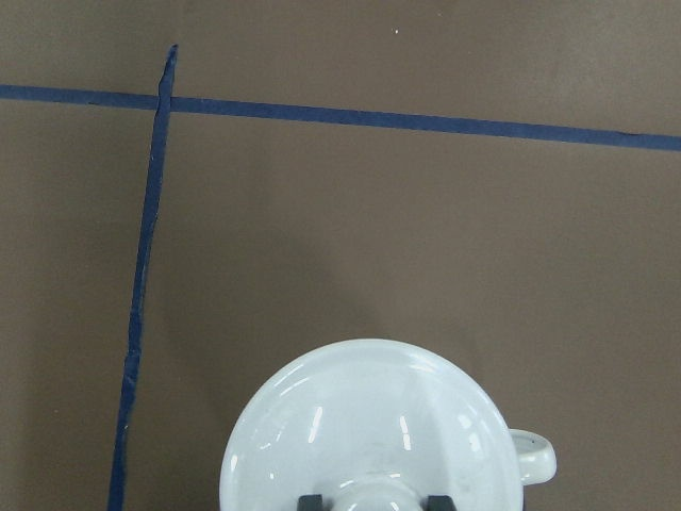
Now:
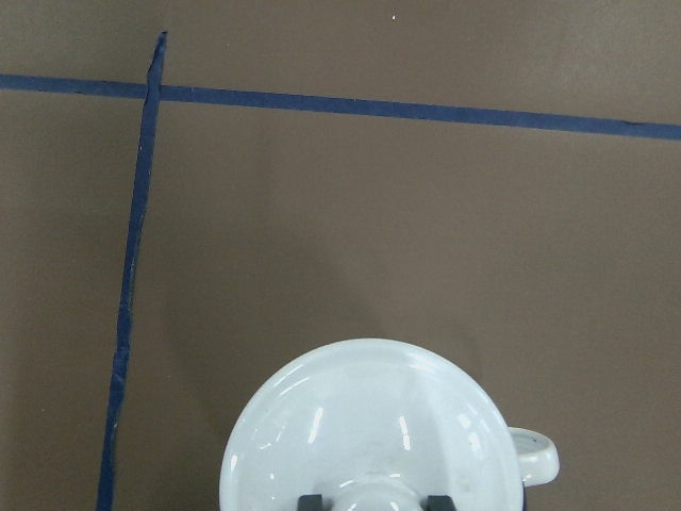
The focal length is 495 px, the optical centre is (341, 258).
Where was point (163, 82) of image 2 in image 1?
[174, 94]
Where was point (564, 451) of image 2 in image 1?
[563, 453]
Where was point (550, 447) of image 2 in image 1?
[548, 448]
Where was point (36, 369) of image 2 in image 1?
[50, 372]
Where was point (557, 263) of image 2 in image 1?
[555, 269]
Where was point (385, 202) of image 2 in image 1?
[389, 210]
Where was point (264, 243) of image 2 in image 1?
[271, 249]
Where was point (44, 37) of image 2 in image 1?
[59, 50]
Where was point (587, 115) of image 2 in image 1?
[584, 126]
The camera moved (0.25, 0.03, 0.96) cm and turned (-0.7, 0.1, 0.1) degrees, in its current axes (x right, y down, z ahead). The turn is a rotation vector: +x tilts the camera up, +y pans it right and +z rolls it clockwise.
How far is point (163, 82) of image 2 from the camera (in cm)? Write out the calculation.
Match in image 1: (174, 94)
Lens distortion: small
Corrected for the turn = (174, 94) rotated by (0.7, -0.1, -0.1) degrees = (172, 87)
Shift in x = 172 - 163 = 9 px, too small to triangulate
Depth ≈ 31.4 cm
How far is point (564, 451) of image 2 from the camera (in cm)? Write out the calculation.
Match in image 1: (563, 453)
Lens distortion: small
Corrected for the turn = (563, 453) rotated by (0.7, -0.1, -0.1) degrees = (561, 446)
Shift in y = 446 - 451 = -5 px, too small to triangulate
Depth ≈ 29.4 cm
